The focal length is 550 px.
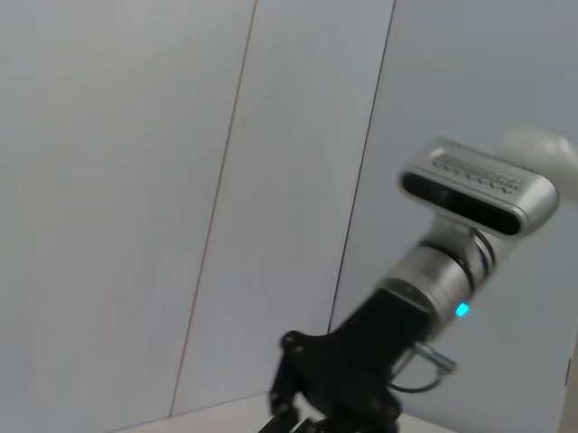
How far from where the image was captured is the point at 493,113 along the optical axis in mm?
917

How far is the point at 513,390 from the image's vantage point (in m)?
0.85

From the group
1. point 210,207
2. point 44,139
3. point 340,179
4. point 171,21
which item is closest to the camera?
point 44,139

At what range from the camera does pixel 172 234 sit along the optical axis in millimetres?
625

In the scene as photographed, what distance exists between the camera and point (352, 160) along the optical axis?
989 millimetres

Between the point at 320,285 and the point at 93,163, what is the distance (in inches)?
20.76

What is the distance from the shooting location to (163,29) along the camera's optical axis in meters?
0.56

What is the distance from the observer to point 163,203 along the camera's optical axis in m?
0.60

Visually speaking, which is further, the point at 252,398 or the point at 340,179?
the point at 340,179

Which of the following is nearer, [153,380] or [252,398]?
[153,380]

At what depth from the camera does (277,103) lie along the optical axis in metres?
0.76

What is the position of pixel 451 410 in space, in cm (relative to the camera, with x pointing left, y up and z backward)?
(-26.9, -30.7, -88.7)

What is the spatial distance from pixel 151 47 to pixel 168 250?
8.62 inches

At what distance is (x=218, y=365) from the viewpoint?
29.22 inches

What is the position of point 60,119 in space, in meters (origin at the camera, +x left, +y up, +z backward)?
(0.194, 0.087, -0.485)

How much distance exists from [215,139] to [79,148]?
0.620 feet

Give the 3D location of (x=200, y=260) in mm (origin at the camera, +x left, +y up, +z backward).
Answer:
(100, -50, -675)

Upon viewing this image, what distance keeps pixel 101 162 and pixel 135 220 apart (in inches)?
2.96

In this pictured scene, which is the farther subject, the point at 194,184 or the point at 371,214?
the point at 371,214

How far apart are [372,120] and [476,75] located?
7.50 inches

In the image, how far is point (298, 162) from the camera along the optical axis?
2.731ft

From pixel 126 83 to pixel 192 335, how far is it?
1.037ft

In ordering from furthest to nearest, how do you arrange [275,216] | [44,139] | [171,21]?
[275,216]
[171,21]
[44,139]
